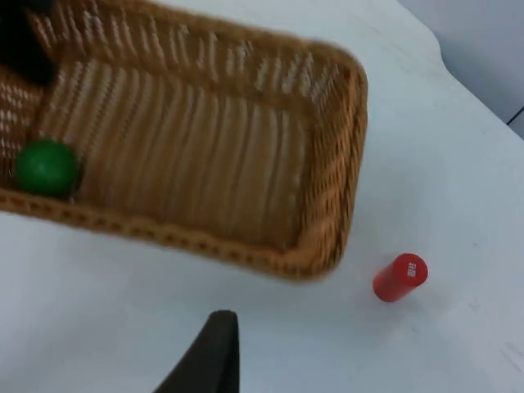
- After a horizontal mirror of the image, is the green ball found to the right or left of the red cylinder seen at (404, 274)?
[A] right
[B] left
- [A]
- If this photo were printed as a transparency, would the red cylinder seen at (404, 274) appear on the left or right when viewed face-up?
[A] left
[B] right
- [B]
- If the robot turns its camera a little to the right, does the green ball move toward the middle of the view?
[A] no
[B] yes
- [A]
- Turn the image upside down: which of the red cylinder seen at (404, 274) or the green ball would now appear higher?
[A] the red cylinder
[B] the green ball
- [A]
